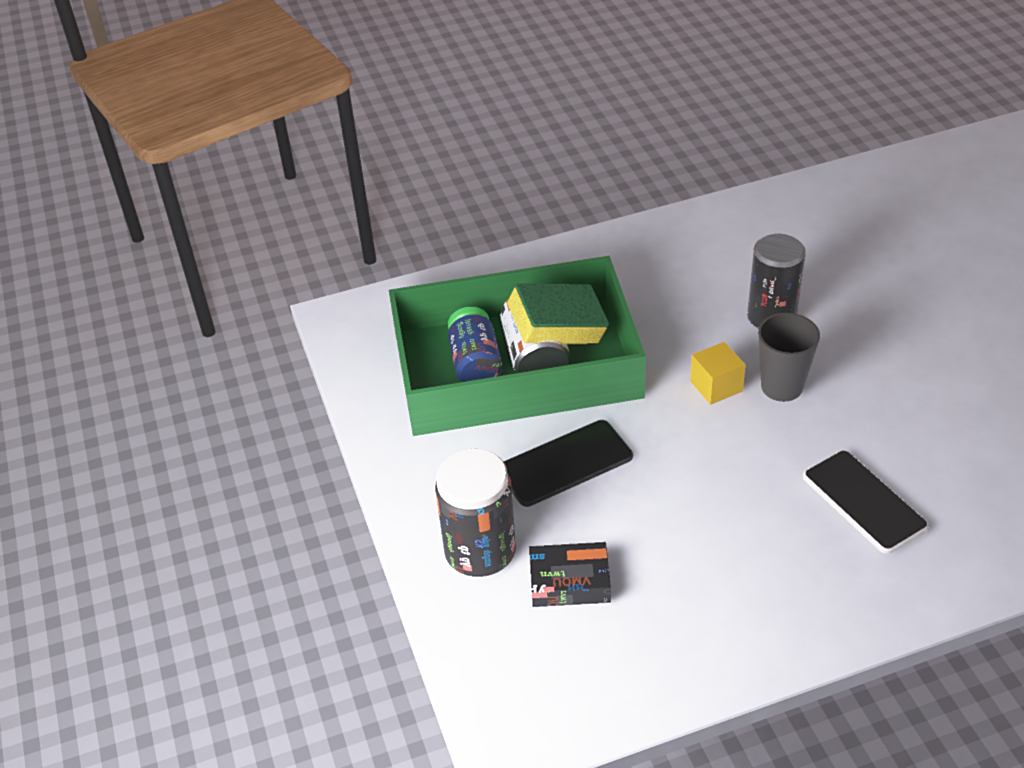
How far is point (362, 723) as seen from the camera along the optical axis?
81.56 inches

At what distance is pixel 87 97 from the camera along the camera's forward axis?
105.52 inches

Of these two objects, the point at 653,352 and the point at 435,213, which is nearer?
the point at 653,352

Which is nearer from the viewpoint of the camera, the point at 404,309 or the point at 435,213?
the point at 404,309

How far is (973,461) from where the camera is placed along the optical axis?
160.0 centimetres

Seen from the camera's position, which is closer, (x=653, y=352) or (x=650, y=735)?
(x=650, y=735)

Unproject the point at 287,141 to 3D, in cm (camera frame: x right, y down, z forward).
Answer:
(-50.9, -55.0, 301.4)

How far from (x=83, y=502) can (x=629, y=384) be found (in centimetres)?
120.8

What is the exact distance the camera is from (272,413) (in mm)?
2555

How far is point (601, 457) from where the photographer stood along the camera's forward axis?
1623 mm

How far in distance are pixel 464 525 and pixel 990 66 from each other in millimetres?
2387

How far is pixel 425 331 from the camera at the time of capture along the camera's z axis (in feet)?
5.92

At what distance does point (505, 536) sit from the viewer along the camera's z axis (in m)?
1.48

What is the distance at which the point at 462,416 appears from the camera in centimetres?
166.5

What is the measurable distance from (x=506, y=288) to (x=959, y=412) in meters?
0.60

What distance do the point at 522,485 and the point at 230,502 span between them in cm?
96.3

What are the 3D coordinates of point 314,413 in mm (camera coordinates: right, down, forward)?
(-379, 57, 2549)
